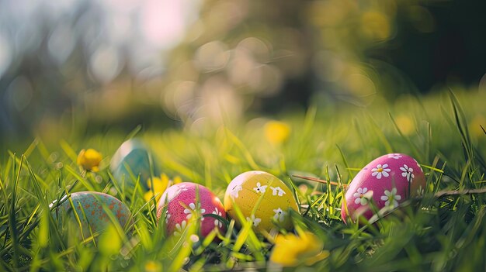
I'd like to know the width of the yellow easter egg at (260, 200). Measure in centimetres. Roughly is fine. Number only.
4

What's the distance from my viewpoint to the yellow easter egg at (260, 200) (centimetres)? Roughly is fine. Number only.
47

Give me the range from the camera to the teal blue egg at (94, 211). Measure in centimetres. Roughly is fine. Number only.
47

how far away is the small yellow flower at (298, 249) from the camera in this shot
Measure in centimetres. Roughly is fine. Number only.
38

